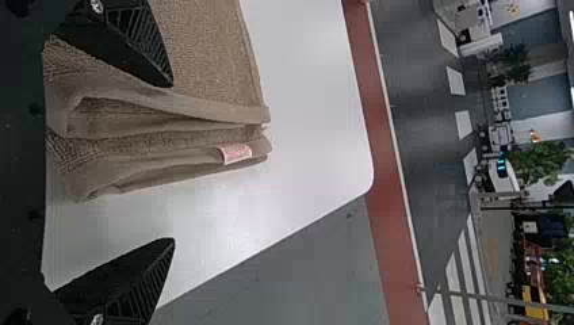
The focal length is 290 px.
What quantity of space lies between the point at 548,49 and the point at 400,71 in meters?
11.95

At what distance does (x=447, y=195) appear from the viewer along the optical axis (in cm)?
445.9

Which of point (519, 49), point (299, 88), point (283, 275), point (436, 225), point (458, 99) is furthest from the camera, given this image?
point (519, 49)

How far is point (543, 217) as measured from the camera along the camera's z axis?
10665mm

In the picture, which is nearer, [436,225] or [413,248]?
[413,248]

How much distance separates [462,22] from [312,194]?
8.57 metres

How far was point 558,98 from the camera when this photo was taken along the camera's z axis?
11597 millimetres

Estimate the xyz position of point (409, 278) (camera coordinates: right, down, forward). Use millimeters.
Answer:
(1166, 1156, 2886)

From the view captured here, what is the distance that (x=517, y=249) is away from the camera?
10.38 meters

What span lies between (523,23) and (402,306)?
1355.7 cm

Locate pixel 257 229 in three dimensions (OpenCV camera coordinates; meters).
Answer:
(-0.034, 0.069, 0.296)

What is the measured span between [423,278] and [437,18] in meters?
5.25

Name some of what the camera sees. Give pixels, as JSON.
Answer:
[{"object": "small label", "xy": [236, 152]}]

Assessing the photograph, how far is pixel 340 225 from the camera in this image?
6.840ft

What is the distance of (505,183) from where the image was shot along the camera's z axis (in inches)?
232.80

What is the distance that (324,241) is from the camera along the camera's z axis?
190.5 cm

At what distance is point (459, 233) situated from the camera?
4.70m

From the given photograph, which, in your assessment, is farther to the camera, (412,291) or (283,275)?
(412,291)
